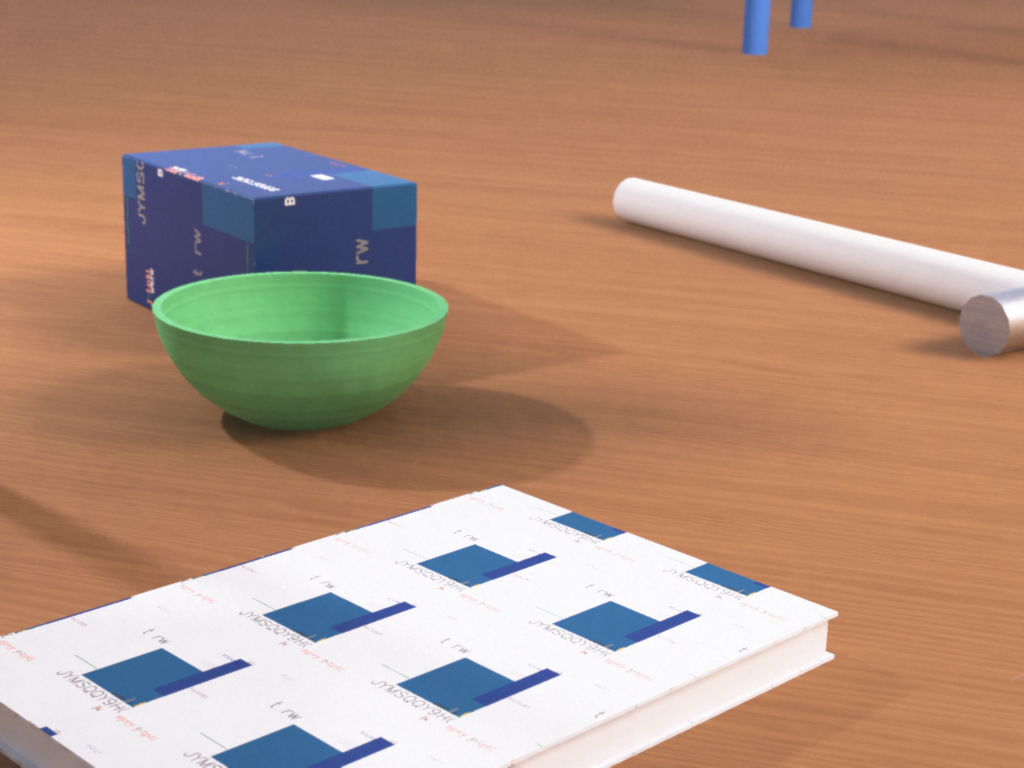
- Does the box at pixel column 260, row 217 fall at a range of less than 40 inches from the camera? True or false?
- True
- In this image, which is closer: the bowl at pixel column 300, row 368 or the surface at column 602, row 577?
- The surface at column 602, row 577
- Check whether the surface at column 81, row 530 lies at a greater depth than the surface at column 627, row 271. True or false?
- False
- Give me the depth of the surface at column 280, row 540. No need to be exact.
- Around 21 inches
